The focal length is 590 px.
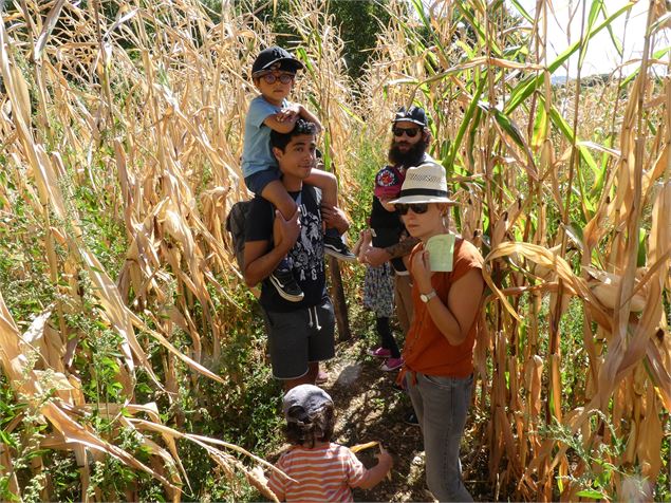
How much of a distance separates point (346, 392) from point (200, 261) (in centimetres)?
120

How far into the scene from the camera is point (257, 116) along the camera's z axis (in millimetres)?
2510

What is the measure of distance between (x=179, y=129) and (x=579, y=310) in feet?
6.15

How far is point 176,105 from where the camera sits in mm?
2252

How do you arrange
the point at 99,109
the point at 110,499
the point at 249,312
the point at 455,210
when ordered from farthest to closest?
the point at 249,312 > the point at 455,210 > the point at 99,109 > the point at 110,499

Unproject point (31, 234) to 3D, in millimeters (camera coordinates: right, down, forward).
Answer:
(-786, -45, 1524)

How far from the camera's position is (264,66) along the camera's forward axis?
2.55 meters

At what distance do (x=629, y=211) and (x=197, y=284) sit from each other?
1409 millimetres

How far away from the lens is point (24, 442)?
1.31 metres

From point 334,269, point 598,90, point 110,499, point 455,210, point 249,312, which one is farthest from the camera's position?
point 598,90

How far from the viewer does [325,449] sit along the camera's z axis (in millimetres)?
1764

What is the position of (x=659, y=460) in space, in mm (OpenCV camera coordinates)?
(747, 481, 1358)

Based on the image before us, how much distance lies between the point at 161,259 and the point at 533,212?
141cm

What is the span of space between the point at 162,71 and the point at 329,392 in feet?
5.90

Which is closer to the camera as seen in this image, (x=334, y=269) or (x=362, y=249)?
(x=362, y=249)

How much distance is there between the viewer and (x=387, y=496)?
2.35 meters

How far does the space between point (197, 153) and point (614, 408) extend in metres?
2.22

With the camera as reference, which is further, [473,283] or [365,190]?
[365,190]

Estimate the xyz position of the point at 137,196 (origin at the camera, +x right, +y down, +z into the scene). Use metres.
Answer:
(-0.69, -0.19, 2.07)

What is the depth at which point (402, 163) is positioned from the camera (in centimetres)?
273

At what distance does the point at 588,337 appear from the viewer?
1521 millimetres

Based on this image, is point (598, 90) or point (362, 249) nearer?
point (362, 249)

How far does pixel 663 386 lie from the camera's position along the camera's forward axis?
48.2 inches
